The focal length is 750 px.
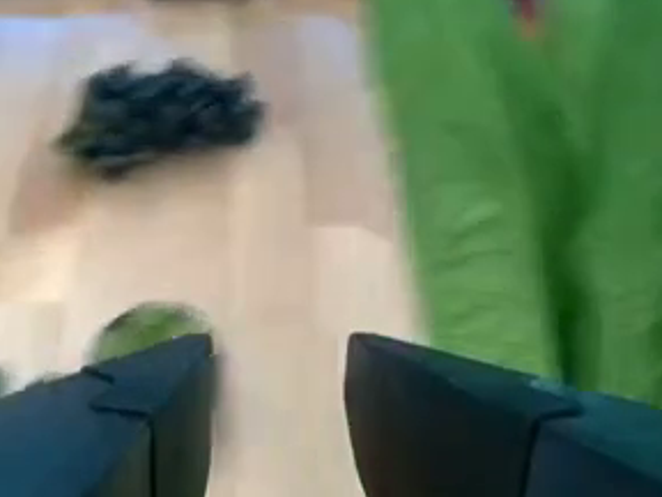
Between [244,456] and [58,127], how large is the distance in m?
0.293

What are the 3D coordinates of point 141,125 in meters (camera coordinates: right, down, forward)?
(-0.120, -0.078, 0.458)

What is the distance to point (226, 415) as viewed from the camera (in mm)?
367

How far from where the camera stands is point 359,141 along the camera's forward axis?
1.741ft

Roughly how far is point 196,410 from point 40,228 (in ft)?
1.322

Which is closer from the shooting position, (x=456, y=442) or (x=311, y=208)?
(x=456, y=442)

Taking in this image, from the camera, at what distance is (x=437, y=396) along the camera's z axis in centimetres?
8.2

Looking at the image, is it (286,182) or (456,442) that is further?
(286,182)

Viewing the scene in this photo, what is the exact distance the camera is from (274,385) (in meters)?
0.382

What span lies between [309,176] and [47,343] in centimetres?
20.5

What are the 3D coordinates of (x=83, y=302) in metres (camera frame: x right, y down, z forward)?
(-0.140, 0.031, 0.407)

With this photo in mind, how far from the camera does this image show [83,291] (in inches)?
16.22

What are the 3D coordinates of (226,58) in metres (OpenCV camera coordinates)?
(-0.086, -0.154, 0.596)

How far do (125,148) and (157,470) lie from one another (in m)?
0.420

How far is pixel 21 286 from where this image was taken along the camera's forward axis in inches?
16.14

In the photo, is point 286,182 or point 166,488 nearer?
point 166,488

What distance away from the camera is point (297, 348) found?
400mm

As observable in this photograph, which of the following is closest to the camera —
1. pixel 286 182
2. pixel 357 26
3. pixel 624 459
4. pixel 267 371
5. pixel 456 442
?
pixel 624 459

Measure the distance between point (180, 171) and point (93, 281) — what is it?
0.358 feet

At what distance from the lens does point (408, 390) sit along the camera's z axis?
0.088m

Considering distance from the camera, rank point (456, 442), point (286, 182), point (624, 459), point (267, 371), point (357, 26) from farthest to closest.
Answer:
point (357, 26)
point (286, 182)
point (267, 371)
point (456, 442)
point (624, 459)

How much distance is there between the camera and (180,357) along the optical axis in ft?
0.304

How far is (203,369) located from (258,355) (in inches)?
12.06
